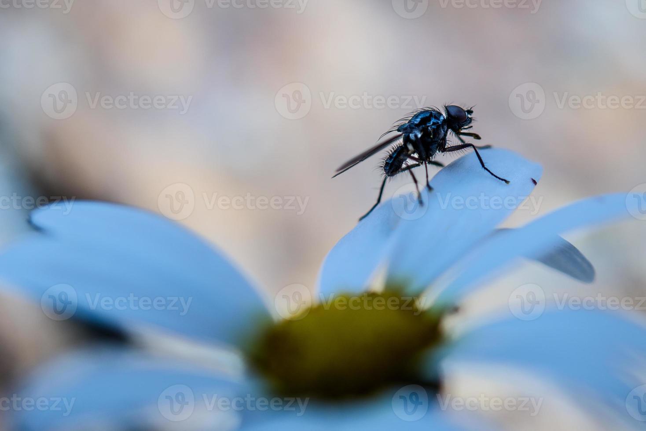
Find the real distance, not the image one, between the white petal at [528, 242] and the yellow flower center at [347, 346]. Give it in inches. Answer: Roughly 0.4 in.
the depth at the yellow flower center at [347, 346], in inches? Answer: Roughly 2.1 in.
How far does the camera sit from the white petal at [528, 242], in inches? Answer: Roughly 2.0 in.
